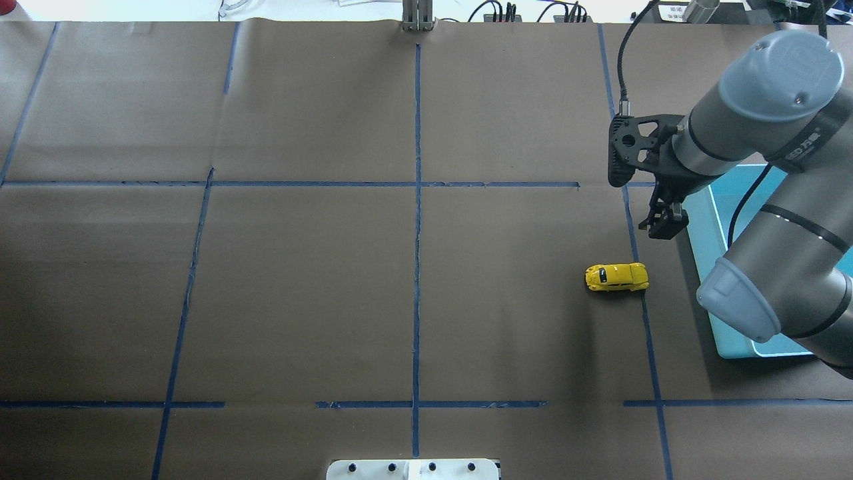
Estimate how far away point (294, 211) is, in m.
0.875
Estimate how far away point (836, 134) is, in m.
0.385
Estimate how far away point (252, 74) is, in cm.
97.8
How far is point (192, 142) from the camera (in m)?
0.929
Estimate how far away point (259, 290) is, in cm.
82.2
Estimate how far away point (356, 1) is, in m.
1.199
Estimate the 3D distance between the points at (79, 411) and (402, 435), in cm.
51.9
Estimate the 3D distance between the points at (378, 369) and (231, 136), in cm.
54.7
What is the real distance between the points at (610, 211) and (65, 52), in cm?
118.3
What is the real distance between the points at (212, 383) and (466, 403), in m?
0.416
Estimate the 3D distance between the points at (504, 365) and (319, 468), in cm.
33.4
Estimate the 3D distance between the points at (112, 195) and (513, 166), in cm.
77.1
